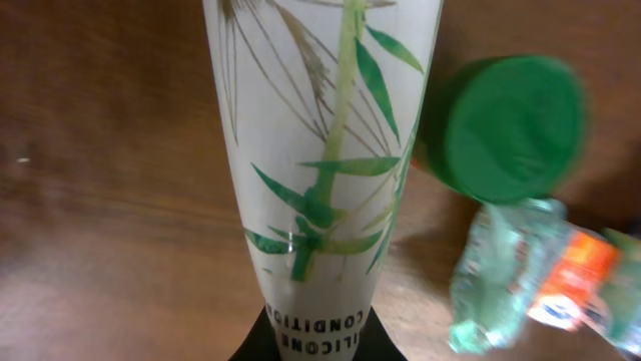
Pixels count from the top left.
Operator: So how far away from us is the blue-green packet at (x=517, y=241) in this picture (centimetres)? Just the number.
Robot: 21
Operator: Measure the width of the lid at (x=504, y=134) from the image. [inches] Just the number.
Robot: 3
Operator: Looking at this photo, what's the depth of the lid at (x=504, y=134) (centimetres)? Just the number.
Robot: 14
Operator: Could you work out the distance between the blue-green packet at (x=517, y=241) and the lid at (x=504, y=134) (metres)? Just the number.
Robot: 0.10
